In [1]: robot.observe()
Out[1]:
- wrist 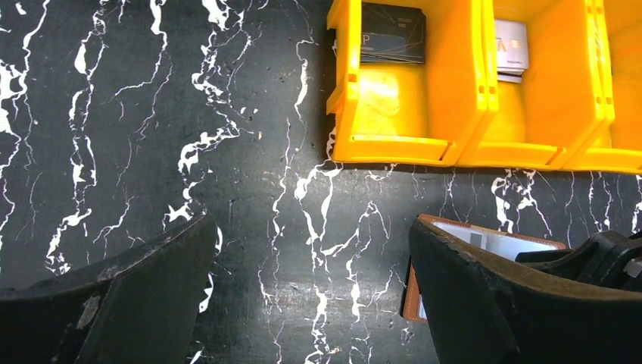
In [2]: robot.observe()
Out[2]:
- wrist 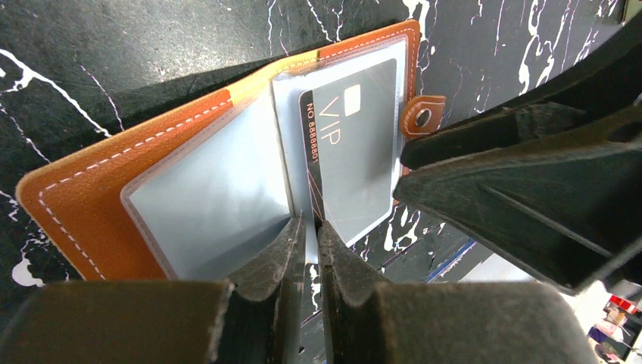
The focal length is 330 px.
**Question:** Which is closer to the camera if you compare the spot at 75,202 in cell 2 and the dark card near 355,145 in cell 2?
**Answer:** The nearer one is the spot at 75,202 in cell 2.

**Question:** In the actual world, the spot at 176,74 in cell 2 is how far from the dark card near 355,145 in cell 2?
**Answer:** Just about 76 millimeters.

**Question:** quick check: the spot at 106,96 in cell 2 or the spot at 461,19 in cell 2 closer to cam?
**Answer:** I'd say the spot at 106,96 in cell 2.

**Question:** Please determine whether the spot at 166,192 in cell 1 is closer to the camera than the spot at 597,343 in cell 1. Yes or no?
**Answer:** No.

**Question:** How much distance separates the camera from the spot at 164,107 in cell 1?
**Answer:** Looks like 295 millimeters.

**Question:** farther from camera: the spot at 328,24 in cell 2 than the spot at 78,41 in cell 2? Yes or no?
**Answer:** Yes.

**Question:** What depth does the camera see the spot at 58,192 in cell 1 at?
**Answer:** Around 272 millimeters.

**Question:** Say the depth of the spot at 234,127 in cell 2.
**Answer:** Somewhere near 108 millimeters.

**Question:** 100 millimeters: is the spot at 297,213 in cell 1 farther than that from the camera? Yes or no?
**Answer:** Yes.

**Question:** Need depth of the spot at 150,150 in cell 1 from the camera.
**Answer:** Depth: 290 millimeters.

